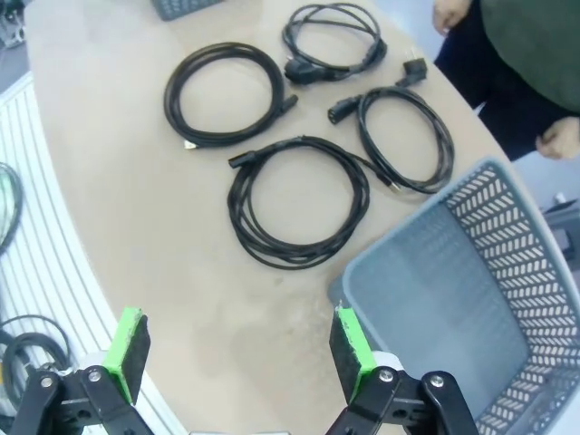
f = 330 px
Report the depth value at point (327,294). Roughly 374 mm.
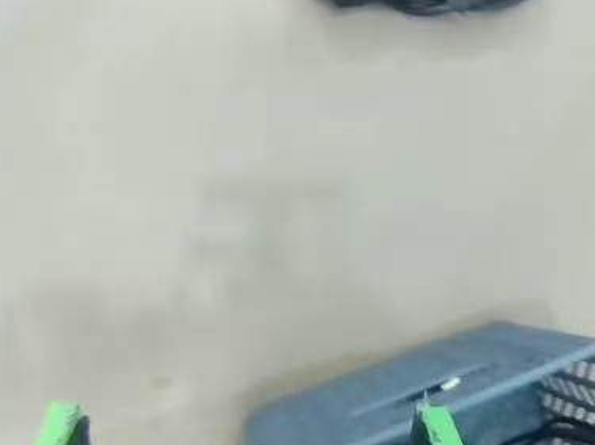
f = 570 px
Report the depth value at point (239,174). Roughly 352 mm.
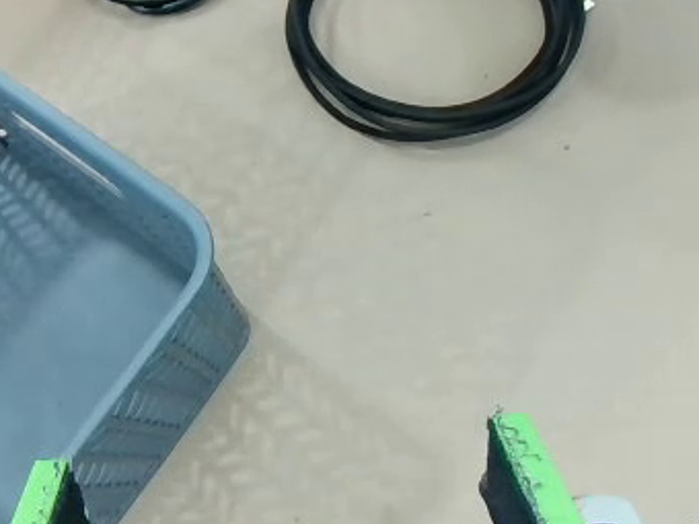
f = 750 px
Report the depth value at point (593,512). Roughly 103 mm.
